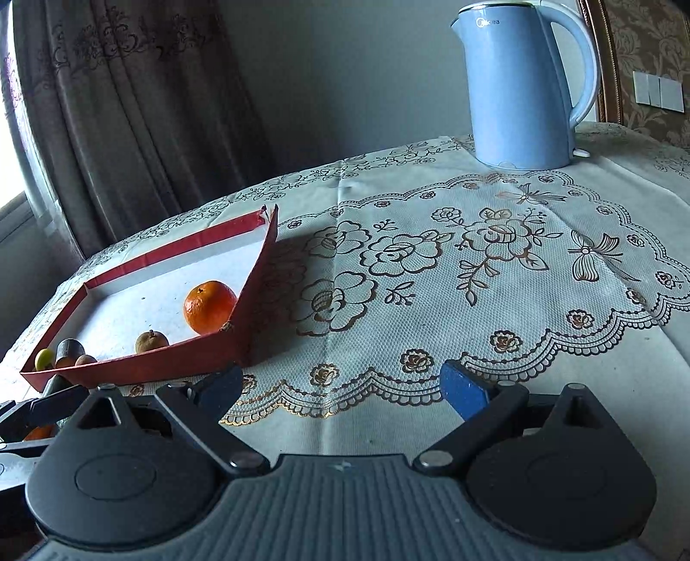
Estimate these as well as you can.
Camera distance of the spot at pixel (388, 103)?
It's roughly 946 mm from the lens.
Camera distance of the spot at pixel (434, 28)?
It's roughly 716 mm from the lens.
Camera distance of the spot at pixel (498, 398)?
It's roughly 80 mm from the lens.
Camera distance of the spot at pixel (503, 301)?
It's roughly 189 mm from the lens.
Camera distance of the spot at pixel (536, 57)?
It's roughly 264 mm from the lens.
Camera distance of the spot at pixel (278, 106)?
It's roughly 1116 mm from the lens.
